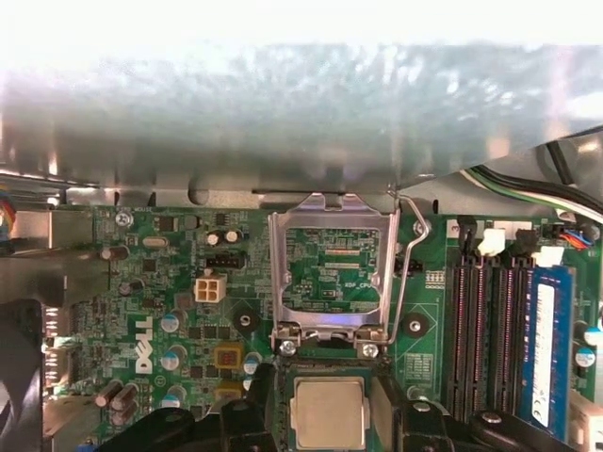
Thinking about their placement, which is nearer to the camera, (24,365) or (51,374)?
(24,365)

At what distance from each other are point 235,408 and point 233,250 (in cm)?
7.8

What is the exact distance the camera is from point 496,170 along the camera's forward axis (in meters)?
0.171

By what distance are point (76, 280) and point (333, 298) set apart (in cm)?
10.5

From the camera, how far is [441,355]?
6.48 inches

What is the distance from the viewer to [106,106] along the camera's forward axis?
0.043 m

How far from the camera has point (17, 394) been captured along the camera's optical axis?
11.4cm

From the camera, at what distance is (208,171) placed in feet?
0.333

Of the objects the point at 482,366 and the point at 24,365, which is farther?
the point at 482,366

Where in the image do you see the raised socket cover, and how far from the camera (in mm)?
(331, 274), 165 mm

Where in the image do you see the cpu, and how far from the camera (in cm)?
(329, 411), 15.6 cm

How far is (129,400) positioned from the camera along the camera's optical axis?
165 mm

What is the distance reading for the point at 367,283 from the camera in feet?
0.539

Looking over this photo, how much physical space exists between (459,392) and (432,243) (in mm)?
65

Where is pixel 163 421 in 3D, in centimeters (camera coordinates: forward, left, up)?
(9.3, 3.4, -4.8)

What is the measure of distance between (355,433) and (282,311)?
61 mm

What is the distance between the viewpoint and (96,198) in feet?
0.582

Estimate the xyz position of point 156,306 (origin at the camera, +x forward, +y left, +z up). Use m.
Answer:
(0.169, 0.065, -0.034)

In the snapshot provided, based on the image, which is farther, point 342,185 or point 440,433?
point 342,185
